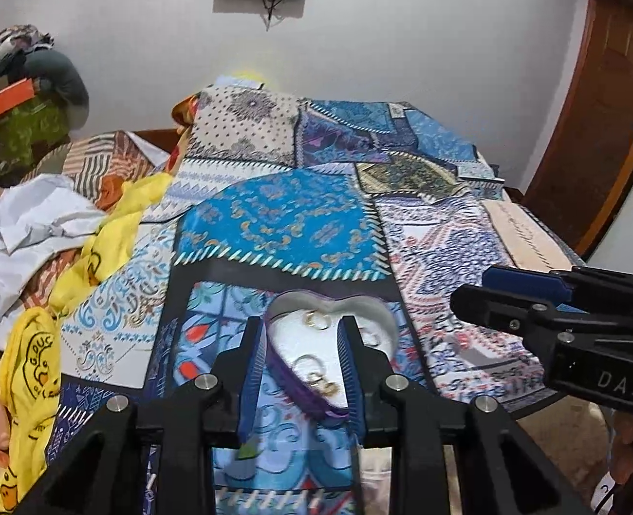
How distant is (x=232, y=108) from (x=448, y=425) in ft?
2.103

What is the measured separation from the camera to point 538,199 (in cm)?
176.6

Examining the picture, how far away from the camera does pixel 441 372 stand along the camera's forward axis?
187mm

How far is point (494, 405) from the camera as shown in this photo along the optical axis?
0.064 m

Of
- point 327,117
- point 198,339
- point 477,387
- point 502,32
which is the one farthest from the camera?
point 502,32

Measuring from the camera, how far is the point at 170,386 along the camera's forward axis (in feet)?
0.602

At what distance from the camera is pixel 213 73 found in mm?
1185

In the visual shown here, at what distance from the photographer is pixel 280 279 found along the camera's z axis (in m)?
0.271

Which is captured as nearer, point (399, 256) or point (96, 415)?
point (96, 415)

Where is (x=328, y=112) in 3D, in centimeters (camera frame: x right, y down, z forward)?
(3.4, -37.5, 71.4)

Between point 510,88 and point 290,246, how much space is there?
198.1 centimetres

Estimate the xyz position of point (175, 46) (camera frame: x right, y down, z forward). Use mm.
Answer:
(-656, -995, 1033)

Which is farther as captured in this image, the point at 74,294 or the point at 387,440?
the point at 74,294

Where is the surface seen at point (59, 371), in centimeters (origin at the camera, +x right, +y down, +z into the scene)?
(-25.8, 11.9, 20.2)

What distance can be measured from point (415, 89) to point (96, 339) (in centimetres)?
171.3

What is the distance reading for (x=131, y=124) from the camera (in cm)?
124.8

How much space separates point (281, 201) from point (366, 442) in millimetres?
314

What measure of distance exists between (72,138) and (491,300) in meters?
1.933

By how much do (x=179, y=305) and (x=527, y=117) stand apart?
2.304 m

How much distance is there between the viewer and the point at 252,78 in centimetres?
124.7

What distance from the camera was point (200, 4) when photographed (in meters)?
0.916

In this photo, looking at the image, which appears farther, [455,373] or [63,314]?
[63,314]

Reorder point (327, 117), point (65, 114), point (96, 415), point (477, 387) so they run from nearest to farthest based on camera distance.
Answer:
point (96, 415), point (477, 387), point (327, 117), point (65, 114)
